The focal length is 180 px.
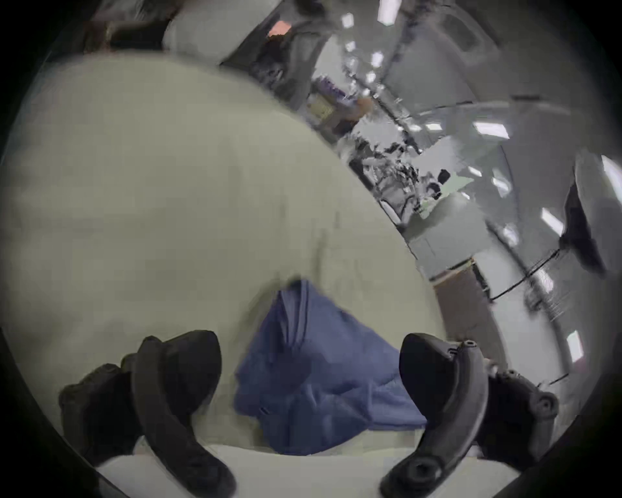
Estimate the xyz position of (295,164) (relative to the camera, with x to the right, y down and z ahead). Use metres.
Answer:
(-0.033, -0.176, 0.353)

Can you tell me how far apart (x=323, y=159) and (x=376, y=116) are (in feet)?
24.601

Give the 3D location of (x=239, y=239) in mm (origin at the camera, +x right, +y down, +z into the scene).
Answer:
(-65, -9, 159)

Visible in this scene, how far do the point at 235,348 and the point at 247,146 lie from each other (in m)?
0.281

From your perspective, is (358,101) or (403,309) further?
(358,101)

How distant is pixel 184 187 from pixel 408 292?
0.590 m

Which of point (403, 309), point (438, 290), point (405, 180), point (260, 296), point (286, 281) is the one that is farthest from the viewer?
point (405, 180)

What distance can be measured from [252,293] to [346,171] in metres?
0.723

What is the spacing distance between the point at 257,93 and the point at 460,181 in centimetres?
411.8

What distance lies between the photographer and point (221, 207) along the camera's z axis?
0.159m

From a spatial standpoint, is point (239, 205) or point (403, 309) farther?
point (403, 309)

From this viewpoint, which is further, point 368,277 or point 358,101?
point 358,101

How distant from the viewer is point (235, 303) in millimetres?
126

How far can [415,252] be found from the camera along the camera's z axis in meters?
3.076

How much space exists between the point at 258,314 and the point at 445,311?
4.462ft

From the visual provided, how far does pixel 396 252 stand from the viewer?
65.0 cm

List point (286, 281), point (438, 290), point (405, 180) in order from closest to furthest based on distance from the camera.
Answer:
point (286, 281) < point (438, 290) < point (405, 180)

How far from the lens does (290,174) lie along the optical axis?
0.310m

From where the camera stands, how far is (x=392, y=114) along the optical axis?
564.3 centimetres

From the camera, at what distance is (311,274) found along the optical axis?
208 millimetres

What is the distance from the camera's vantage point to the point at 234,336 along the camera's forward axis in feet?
0.368

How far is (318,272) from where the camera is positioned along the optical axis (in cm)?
21.9

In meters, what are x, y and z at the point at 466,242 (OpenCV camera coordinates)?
(2.856, -0.139, 2.606)
